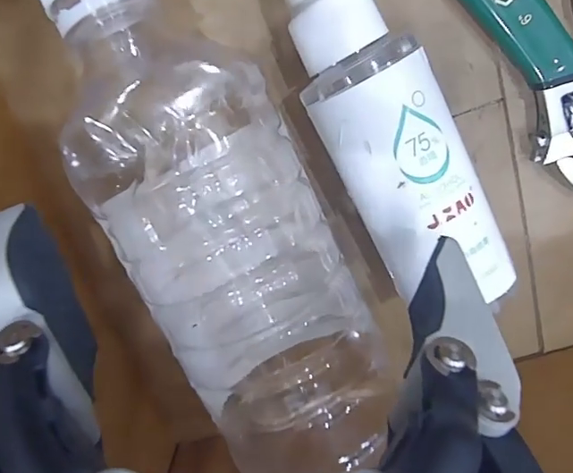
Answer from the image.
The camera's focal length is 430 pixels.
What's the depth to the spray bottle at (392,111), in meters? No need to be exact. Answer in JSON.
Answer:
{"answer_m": 0.13}
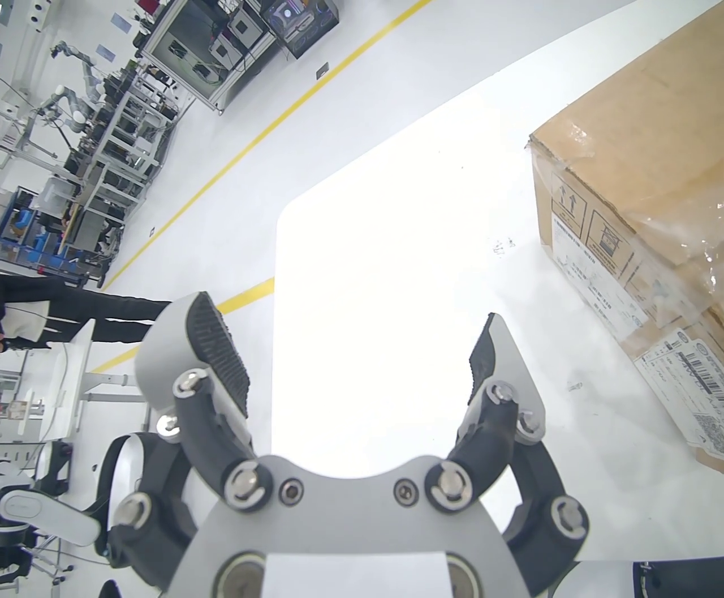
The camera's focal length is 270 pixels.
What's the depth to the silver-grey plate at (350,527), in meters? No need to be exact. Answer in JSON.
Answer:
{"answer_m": 0.05}
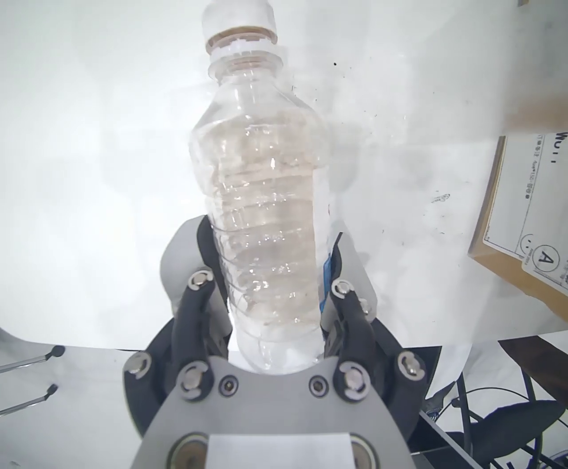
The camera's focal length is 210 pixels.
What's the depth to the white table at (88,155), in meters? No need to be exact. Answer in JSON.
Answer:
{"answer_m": 0.13}
